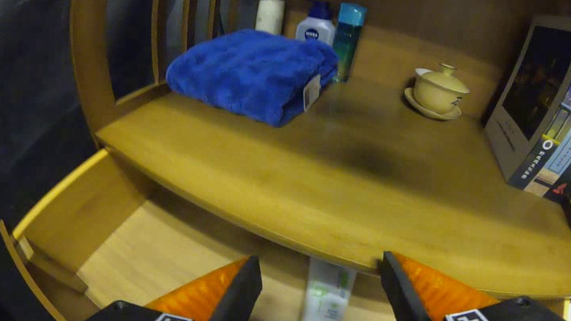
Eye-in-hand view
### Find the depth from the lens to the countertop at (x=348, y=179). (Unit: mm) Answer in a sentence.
In camera coordinates, the countertop at (x=348, y=179) has a depth of 213 millimeters.

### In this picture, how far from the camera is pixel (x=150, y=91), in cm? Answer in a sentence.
Measured from the camera, pixel (x=150, y=91) is 29.3 centimeters away.

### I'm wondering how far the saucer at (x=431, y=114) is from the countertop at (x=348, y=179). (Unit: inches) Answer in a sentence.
The saucer at (x=431, y=114) lies at a distance from the countertop at (x=348, y=179) of about 7.6 inches.

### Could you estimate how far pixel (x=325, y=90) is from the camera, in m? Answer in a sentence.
Looking through the camera, pixel (x=325, y=90) is about 0.359 meters away.

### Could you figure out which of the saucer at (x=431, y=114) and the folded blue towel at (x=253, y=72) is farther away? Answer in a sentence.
Between the saucer at (x=431, y=114) and the folded blue towel at (x=253, y=72), the one lying at greater depth is the saucer.

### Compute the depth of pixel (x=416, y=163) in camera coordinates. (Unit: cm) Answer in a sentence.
From the lens, pixel (x=416, y=163) is about 23.4 centimeters away.

